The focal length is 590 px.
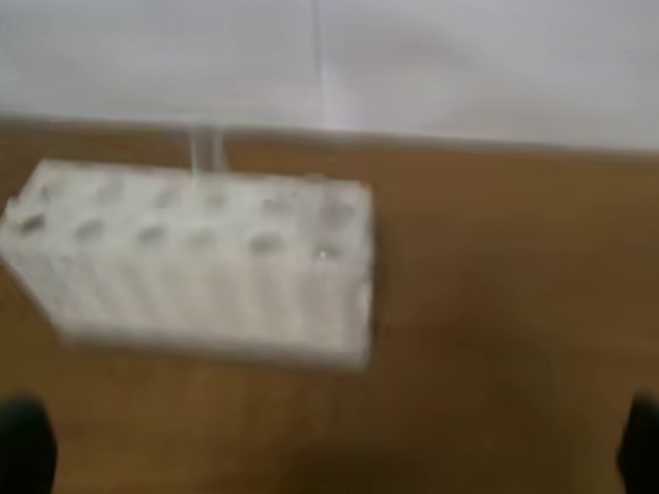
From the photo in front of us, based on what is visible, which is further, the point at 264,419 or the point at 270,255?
the point at 264,419

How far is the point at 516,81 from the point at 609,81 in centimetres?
6.0

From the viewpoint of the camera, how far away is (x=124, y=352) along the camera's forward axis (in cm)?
34.1

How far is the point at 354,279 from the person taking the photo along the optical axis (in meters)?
0.269

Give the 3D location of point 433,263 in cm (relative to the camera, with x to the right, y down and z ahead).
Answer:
(6.5, 1.0, 36.7)

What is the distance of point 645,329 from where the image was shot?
1.084ft

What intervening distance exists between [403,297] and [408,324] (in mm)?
19

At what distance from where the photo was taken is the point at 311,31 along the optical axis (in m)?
0.387

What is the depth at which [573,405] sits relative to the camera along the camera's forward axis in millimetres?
306

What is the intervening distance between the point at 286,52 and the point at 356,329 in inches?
8.09

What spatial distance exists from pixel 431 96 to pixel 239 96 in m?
0.141

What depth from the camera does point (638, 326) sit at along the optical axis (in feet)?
1.090

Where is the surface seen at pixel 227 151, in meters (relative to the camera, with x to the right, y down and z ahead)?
(-0.077, -0.071, 0.441)

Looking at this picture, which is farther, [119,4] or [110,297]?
[119,4]

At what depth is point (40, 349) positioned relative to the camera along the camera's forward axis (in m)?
0.344

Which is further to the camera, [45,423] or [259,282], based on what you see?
[259,282]

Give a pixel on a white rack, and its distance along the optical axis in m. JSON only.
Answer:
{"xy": [194, 272], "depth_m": 0.289}

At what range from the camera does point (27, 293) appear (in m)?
0.370
